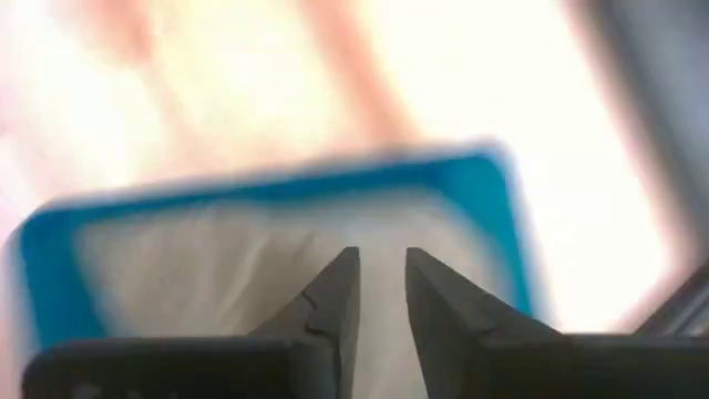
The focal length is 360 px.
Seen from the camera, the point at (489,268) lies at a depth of 28cm.
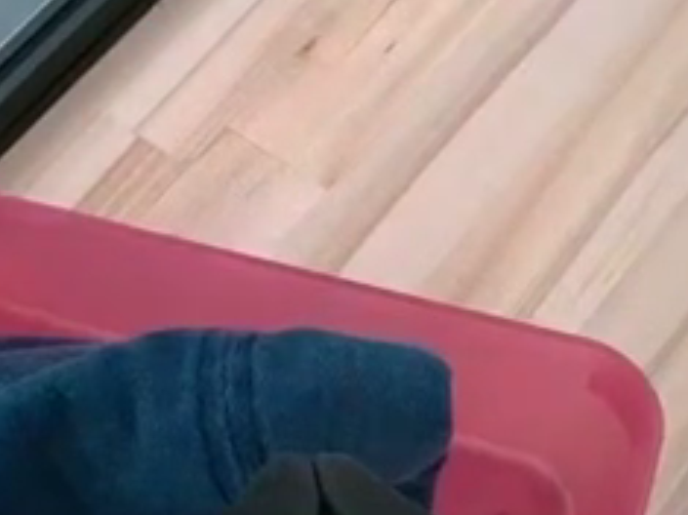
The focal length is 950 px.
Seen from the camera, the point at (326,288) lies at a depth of 24cm.
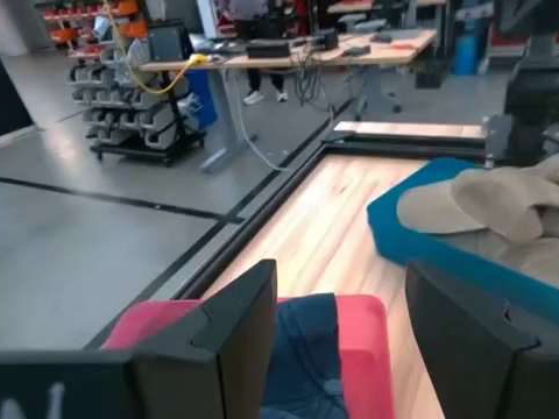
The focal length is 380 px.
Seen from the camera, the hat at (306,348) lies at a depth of 31cm.
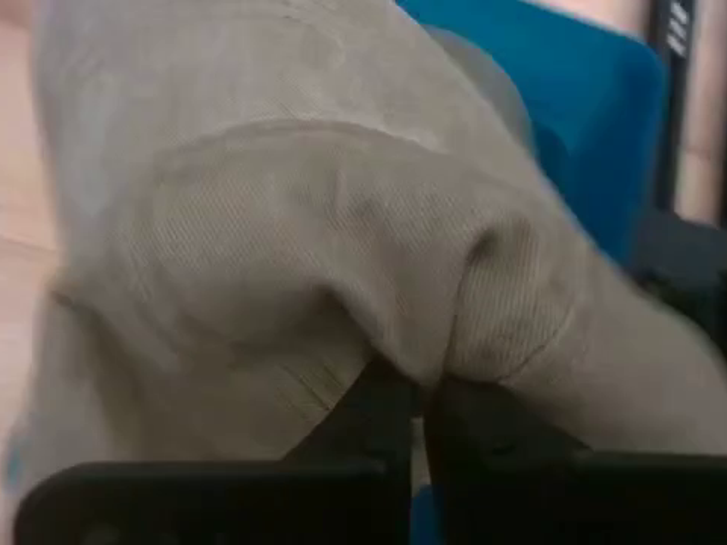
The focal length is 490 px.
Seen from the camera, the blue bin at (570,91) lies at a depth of 25cm.
